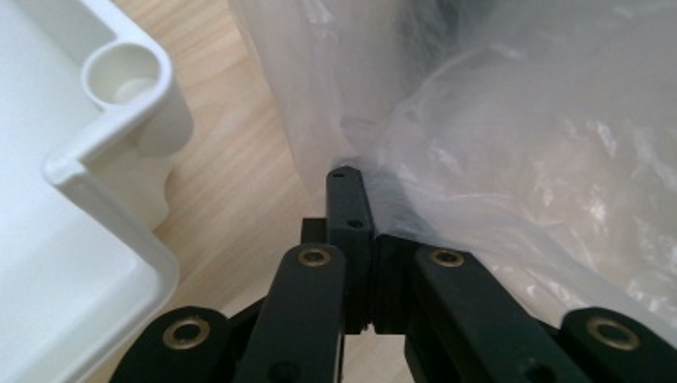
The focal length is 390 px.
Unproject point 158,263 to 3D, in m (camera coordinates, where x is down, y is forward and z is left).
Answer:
(0.021, 0.112, 0.053)

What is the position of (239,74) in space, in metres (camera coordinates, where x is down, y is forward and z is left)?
(-0.054, 0.180, 0.046)

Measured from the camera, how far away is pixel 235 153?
167mm

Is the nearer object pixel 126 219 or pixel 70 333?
pixel 126 219

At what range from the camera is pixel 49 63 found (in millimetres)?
171

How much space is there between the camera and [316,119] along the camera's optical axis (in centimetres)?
16.9

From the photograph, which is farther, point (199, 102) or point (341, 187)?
point (199, 102)

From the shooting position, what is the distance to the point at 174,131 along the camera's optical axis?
0.314 ft

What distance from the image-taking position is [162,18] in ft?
0.610

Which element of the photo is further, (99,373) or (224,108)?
(224,108)

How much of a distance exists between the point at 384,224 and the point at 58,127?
0.152m

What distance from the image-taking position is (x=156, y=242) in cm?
10.7

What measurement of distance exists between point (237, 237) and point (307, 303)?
98 mm

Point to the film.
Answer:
(418, 163)

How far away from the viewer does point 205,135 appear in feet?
0.552

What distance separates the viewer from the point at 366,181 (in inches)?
4.46

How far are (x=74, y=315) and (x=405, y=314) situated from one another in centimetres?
12.6

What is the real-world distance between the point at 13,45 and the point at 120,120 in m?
0.145
